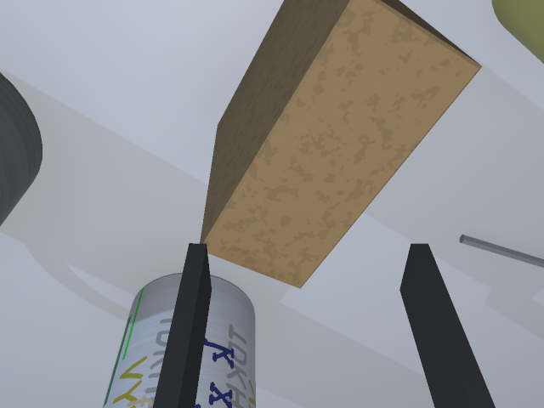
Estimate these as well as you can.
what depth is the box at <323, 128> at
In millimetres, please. Roughly 115 millimetres.
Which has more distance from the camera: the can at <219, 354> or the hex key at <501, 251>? The hex key is more distant.
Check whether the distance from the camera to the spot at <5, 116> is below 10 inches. yes
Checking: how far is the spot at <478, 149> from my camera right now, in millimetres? I'd say 220 millimetres.
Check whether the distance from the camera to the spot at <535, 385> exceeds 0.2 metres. yes
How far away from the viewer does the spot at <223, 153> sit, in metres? 0.163 metres from the camera.
